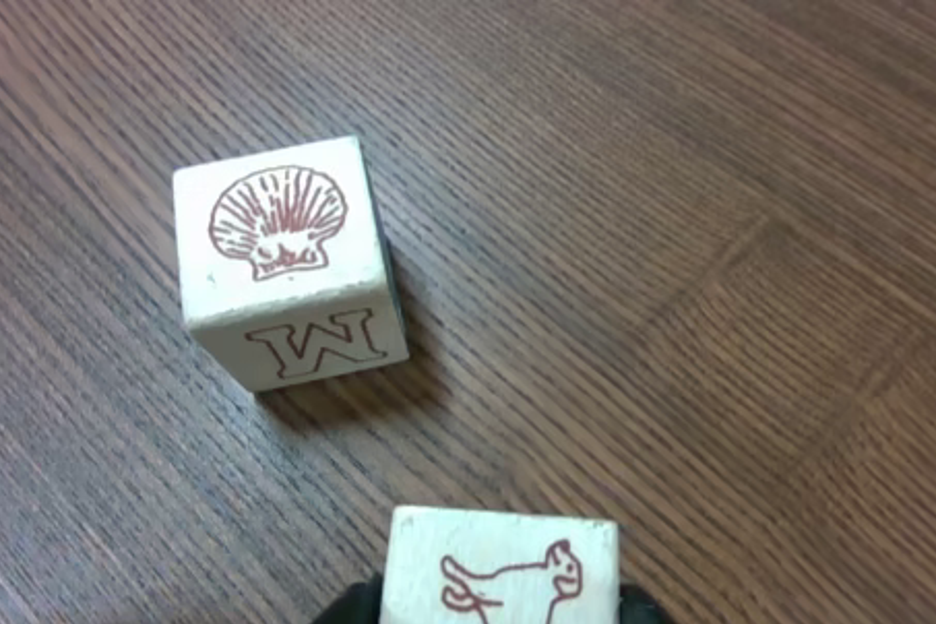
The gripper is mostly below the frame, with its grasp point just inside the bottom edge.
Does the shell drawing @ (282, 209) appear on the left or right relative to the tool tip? Left.
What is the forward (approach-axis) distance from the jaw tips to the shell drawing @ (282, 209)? 3.2 centimeters.
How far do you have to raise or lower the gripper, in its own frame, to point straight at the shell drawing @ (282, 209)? Up by 5.1 centimeters.
